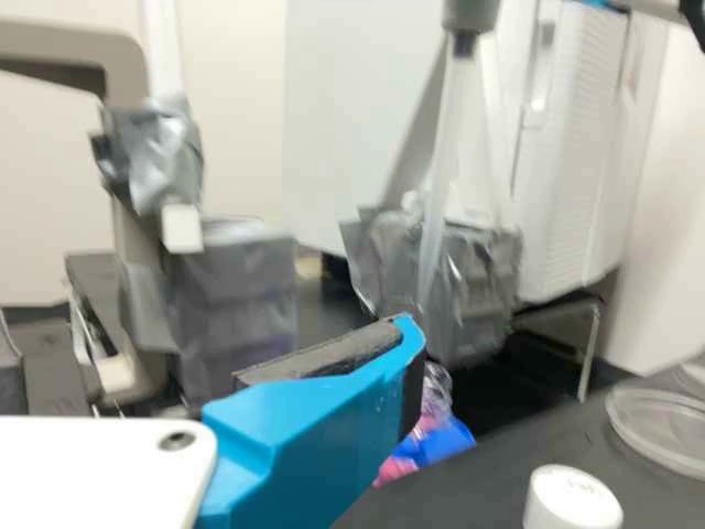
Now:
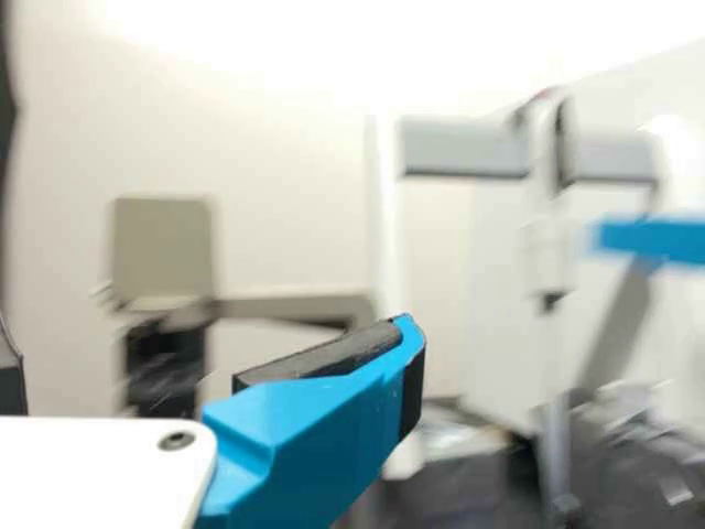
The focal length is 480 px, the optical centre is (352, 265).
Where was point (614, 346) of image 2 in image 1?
[415, 156]
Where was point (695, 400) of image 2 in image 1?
[477, 192]
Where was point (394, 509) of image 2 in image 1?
[177, 296]
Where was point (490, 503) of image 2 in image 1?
[285, 287]
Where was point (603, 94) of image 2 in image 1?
out of view
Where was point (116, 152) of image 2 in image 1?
out of view
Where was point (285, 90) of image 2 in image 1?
out of view
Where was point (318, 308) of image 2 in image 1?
[51, 46]
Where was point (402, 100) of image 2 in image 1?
out of view
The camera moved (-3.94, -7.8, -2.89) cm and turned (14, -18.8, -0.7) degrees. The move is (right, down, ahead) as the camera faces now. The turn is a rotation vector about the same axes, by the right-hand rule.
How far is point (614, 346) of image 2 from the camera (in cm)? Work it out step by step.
Match in image 1: (415, 156)
Lens distortion: small
Corrected for the turn = (415, 156) rotated by (-14, 18.8, 0.7) degrees = (586, 273)
Shift in y = 273 − 346 = -73 px
Pixels from centre = 273 − 265 = 8 px
Depth = (focal length × move down − pixels from centre × move ahead) / shift = (480 × (-7.8) − 8 × (-2.89)) / (-73) = (-3744 − (-23.12)) / (-73) = -3720.88 / (-73) = 51.0 cm
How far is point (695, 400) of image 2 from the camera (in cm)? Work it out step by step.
Match in image 1: (477, 192)
Lens distortion: small
Corrected for the turn = (477, 192) rotated by (-14, 18.8, 0.7) degrees = (668, 312)
Shift in y = 312 − 400 = -88 px
Pixels from centre = 312 − 265 = 47 px
Depth = (focal length × move down − pixels from centre × move ahead) / shift = (480 × (-7.8) − 47 × (-2.89)) / (-88) = (-3744 − (-135.83)) / (-88) = -3608.17 / (-88) = 41.0 cm
